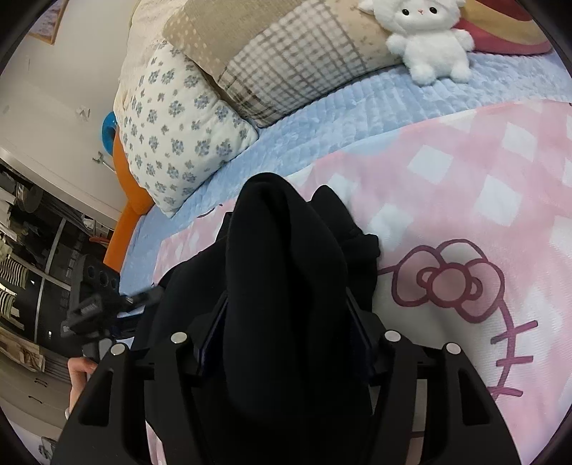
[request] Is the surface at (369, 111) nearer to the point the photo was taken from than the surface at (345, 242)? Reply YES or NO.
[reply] NO
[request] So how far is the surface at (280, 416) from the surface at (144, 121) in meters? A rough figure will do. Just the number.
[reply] 0.58
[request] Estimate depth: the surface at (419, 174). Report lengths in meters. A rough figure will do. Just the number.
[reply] 0.15
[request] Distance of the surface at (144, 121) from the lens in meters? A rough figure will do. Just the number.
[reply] 0.38
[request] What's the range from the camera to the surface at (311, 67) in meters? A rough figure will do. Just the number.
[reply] 0.25
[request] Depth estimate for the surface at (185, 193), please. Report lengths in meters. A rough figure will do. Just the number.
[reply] 0.51
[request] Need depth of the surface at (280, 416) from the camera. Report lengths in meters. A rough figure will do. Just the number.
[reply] 0.06
